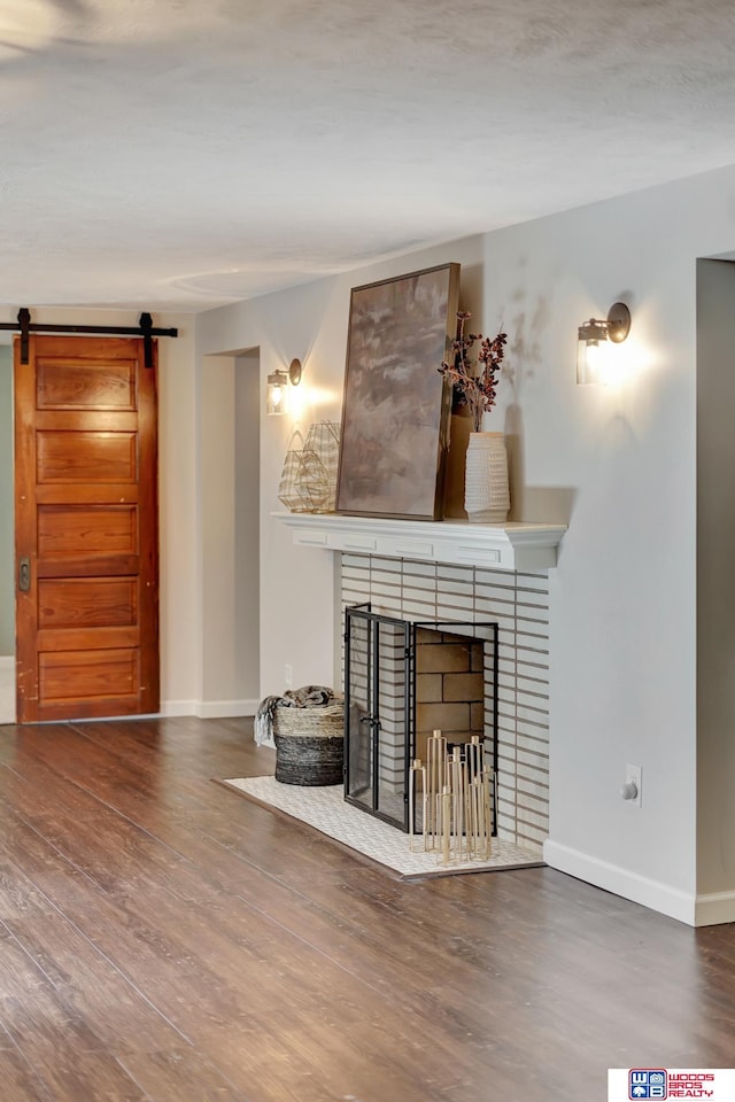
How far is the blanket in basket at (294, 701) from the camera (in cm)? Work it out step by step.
Opposite edges: (256, 744), (330, 688)
Actual size ~ 43.4 cm
Size in pixels = sqrt((330 - 256)**2 + (744 - 688)**2) = 93 px
Focal length ~ 1350 px
Depth = focal length * actual size / size in pixels = 1350 * 43.4 / 93 = 630.0 cm
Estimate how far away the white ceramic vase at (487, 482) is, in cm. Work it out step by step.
Opposite edges: (488, 432), (488, 522)
Actual size ~ 33.0 cm
Size in pixels = 522 - 432 = 90 px
Depth = focal length * actual size / size in pixels = 1350 * 33.0 / 90 = 495.0 cm
